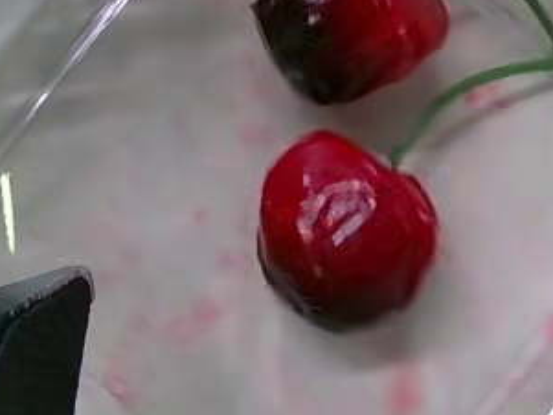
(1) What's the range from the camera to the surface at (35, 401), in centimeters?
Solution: Depth: 7.8 cm.
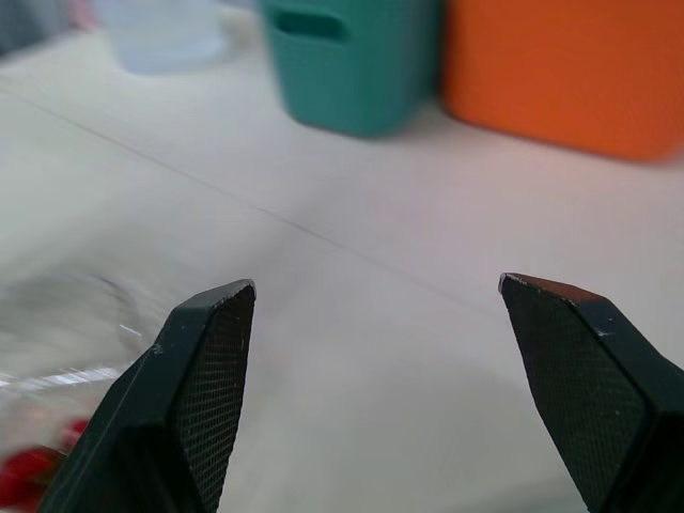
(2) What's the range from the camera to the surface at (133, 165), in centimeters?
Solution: Depth: 44.2 cm.
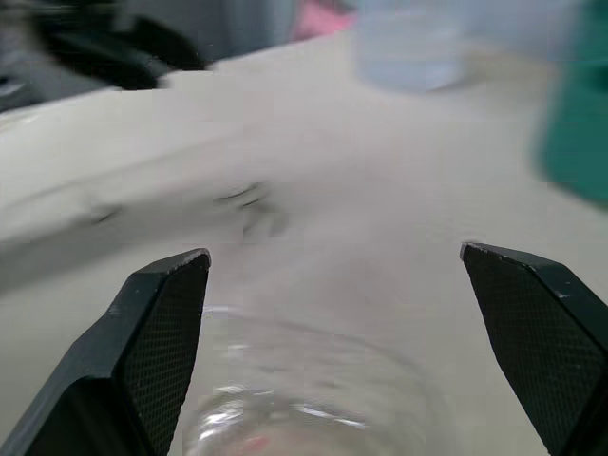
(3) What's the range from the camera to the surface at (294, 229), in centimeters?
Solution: Depth: 33.4 cm.
